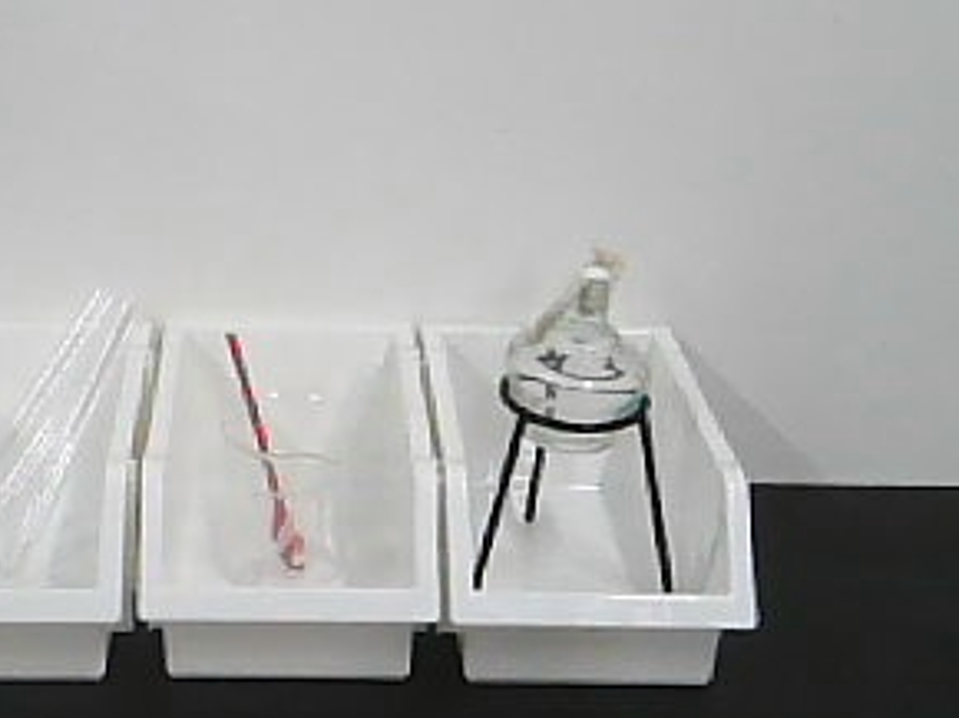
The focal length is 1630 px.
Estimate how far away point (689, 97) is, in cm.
94.7
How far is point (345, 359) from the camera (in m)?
1.008
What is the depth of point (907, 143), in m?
0.969
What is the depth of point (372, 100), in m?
0.953
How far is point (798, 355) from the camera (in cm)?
102.0
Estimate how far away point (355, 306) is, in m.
1.008
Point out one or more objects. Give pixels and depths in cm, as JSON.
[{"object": "clear glass tubes", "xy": [51, 445], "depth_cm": 99.6}, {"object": "small beaker in bin", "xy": [252, 550], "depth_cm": 96.7}, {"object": "red striped stirring rod", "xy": [292, 544], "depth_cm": 95.9}]
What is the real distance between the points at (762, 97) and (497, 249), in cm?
17.6
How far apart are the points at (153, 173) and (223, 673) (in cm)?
30.2
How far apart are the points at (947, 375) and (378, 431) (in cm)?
36.4
